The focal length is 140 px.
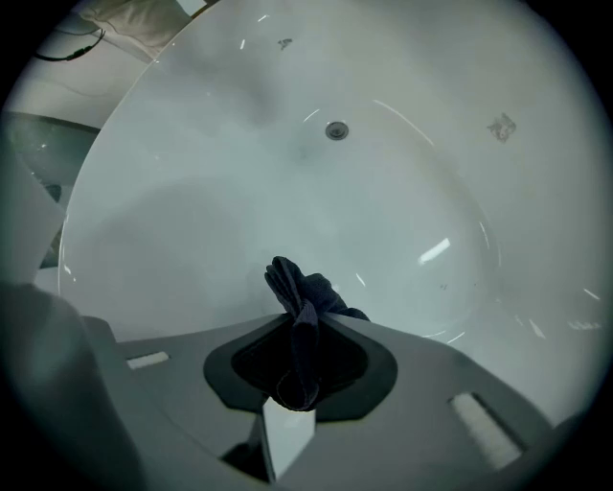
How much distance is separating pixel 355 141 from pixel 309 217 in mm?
266

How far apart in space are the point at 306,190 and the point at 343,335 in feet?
1.210

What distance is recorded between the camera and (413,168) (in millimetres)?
312

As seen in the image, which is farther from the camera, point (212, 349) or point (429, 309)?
point (429, 309)

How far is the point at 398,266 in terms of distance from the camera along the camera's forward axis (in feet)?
1.081

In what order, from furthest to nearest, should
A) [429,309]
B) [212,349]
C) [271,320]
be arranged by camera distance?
[429,309], [271,320], [212,349]

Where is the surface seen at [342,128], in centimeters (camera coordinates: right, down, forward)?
(11.0, -34.3, 36.3)

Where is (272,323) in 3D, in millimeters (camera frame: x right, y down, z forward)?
(-22, 52, 85)

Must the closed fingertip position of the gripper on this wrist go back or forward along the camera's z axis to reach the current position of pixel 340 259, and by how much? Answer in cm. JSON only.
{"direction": "forward", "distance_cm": 24.1}

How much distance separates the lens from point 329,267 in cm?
33.3

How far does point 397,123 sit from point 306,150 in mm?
279

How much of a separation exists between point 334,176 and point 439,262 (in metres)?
0.368

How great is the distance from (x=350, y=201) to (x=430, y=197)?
0.223m

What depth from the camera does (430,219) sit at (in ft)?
1.012

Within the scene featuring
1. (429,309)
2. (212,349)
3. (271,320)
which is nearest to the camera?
(212,349)

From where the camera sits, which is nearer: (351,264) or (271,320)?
(271,320)

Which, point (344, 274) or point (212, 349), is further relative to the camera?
point (344, 274)

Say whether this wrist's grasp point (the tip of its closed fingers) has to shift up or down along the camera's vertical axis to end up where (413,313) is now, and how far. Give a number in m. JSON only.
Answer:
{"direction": "down", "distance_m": 0.129}

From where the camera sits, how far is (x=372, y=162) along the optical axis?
349mm

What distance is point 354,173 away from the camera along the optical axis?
364 millimetres

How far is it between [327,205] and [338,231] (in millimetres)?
77

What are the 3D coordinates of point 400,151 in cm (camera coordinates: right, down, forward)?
(26.2, -25.3, 31.7)

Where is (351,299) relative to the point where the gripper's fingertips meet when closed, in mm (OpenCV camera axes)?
(116, 81, 212)

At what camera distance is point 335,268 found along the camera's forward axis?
1.101 feet

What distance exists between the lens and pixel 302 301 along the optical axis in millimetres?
110

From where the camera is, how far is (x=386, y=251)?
1.116 ft

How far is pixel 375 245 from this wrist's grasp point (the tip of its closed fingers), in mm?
308
